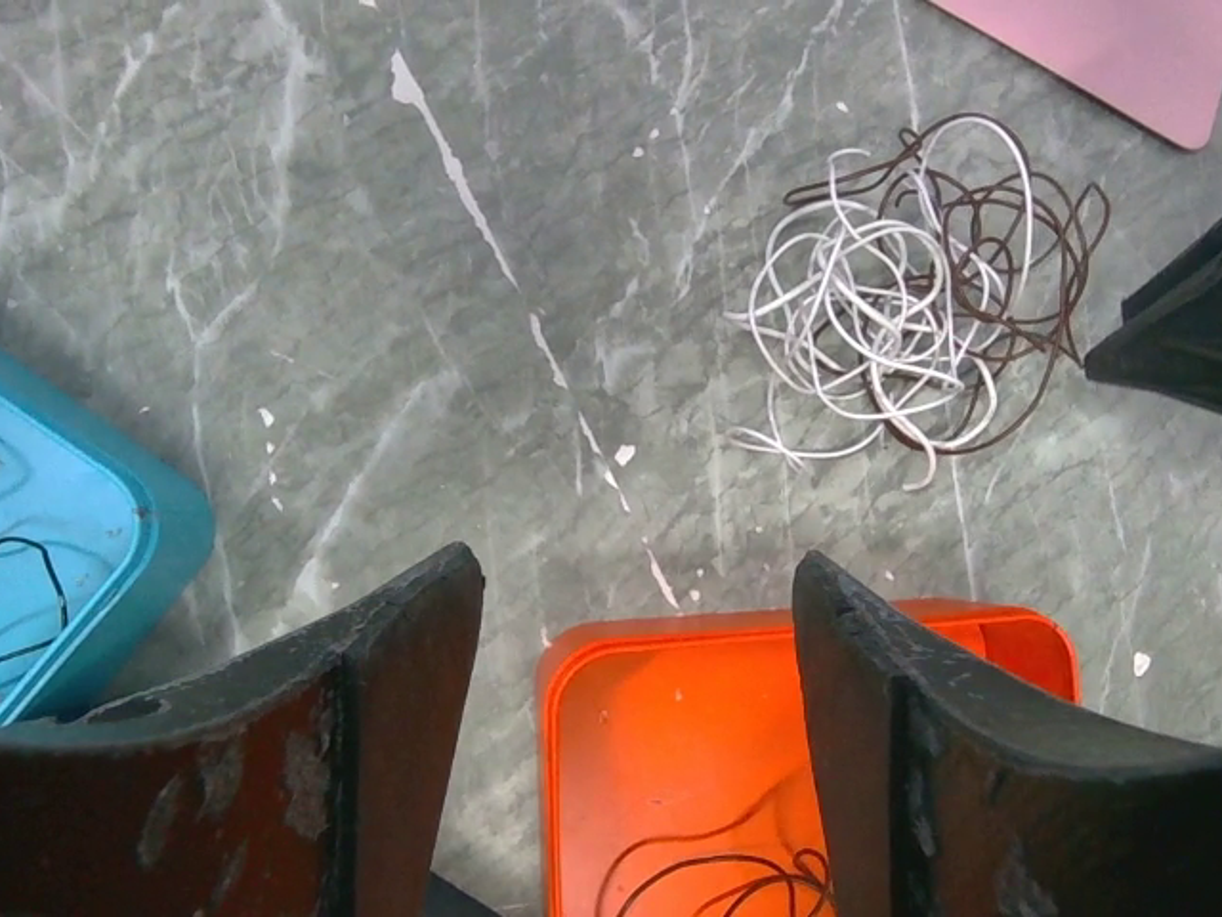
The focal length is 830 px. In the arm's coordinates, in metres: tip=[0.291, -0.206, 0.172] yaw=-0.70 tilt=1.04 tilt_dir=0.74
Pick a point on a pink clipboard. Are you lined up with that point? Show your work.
Pink clipboard: pixel (1138, 48)
Where the gripper would land, going straight down: (554, 569)
Error right in the image ≈ 0.267 m
Error up in the image ≈ 0.247 m
Image right, in the arm's axes = (cos(yaw), sin(yaw)) = (cos(-0.70), sin(-0.70)) = (0.765, -0.644)
Image up, in the arm's axes = (-sin(yaw), cos(yaw)) = (0.644, 0.765)
Move = error right · image right + error up · image up = 0.267 · (0.765, -0.644) + 0.247 · (0.644, 0.765) = (0.363, 0.017) m
New position = tip + move = (0.291, -0.206) + (0.363, 0.017) = (0.654, -0.189) m
Distance to move = √(0.363² + 0.017²) = 0.363 m
Lined up (within 0.02 m)? 0.363 ≥ 0.02, so no
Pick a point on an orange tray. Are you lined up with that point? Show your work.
Orange tray: pixel (673, 707)
Where the gripper would land, going straight down: (554, 569)
Error right in the image ≈ 0.045 m
Error up in the image ≈ -0.051 m
Image right, in the arm's axes = (cos(yaw), sin(yaw)) = (cos(-0.70), sin(-0.70)) = (0.765, -0.644)
Image up, in the arm's axes = (-sin(yaw), cos(yaw)) = (0.644, 0.765)
Move = error right · image right + error up · image up = 0.045 · (0.765, -0.644) + (-0.051) · (0.644, 0.765) = (0.002, -0.068) m
New position = tip + move = (0.291, -0.206) + (0.002, -0.068) = (0.293, -0.274) m
Distance to move = √(0.002² + (-0.068)²) = 0.068 m
Lined up (within 0.02 m)? 0.068 ≥ 0.02, so no
